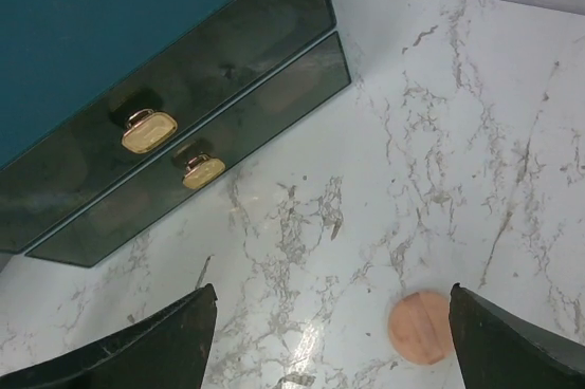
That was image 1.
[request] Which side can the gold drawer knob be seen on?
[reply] left
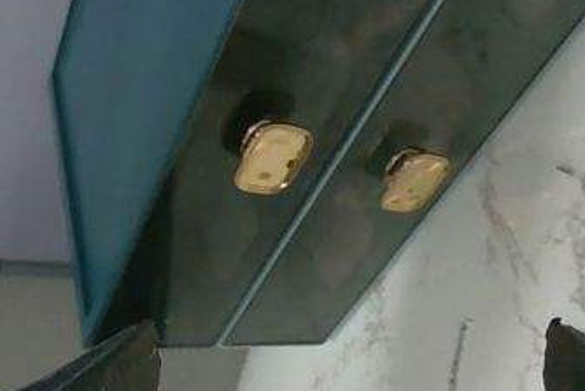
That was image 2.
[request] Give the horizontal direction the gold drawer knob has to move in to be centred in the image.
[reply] left
